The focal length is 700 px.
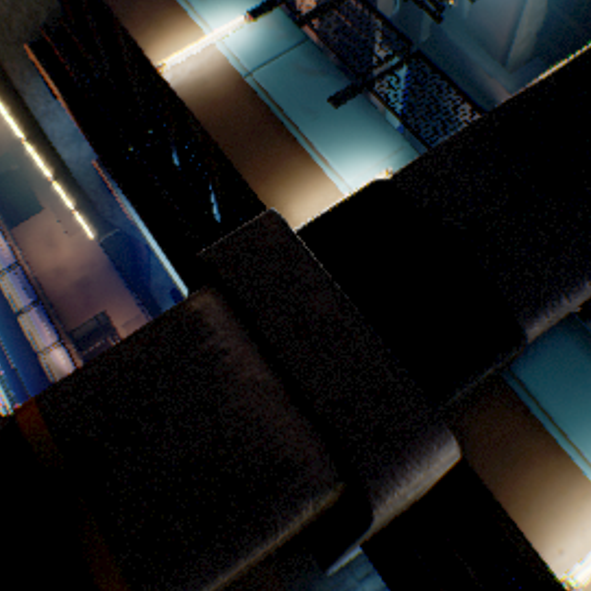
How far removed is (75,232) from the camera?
58.5 m

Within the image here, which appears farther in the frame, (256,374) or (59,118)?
(59,118)

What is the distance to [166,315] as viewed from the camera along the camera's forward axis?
9.71m

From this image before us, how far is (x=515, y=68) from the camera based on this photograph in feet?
96.4

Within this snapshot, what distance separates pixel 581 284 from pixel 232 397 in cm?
491

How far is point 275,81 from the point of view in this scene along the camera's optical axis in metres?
11.8

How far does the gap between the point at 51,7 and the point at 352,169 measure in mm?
10140

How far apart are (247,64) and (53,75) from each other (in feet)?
22.9

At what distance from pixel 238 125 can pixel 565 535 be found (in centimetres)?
767

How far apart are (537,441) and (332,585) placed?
9415 mm

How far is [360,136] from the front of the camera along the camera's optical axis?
37.1 ft

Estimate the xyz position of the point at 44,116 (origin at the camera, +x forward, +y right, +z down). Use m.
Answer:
(19.20, -7.14, -5.16)

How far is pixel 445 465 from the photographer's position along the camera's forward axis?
29.8ft

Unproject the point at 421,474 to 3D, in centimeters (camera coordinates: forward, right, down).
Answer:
(886, 153, 213)

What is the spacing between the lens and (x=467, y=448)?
9497 millimetres

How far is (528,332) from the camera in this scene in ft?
30.9

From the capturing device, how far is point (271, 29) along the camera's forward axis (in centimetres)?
1226

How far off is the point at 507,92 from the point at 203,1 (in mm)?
18930

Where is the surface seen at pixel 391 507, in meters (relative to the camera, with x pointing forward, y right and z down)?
(8.93, 1.16, 2.54)
